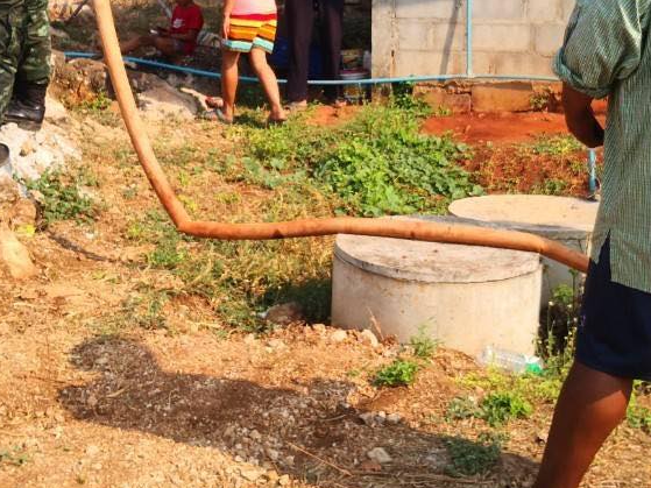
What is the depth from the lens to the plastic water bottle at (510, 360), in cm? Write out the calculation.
Edge pixels: (478, 355), (543, 368)
Actual size across the line of sight ≈ 25.9 cm
Size in pixels = √((543 − 478)² + (368 − 355)²) = 66 px
Focal length ≈ 1180 px
Depth = focal length × actual size ÷ size in pixels = 1180 × 25.9 ÷ 66 = 463.1 cm
